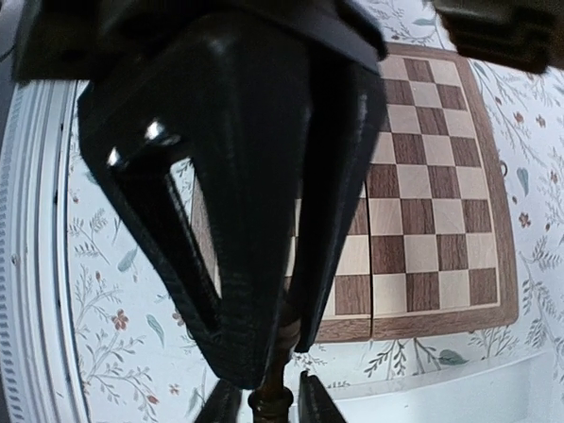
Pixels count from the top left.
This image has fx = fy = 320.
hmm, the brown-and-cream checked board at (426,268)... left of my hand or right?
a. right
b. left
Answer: a.
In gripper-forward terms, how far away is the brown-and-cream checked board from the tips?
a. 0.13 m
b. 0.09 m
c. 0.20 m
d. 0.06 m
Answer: a.
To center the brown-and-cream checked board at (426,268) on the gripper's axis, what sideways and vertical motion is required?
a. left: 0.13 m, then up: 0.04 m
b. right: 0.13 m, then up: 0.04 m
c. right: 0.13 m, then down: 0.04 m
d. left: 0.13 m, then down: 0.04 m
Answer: c.
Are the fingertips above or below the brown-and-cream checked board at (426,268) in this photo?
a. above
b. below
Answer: b.
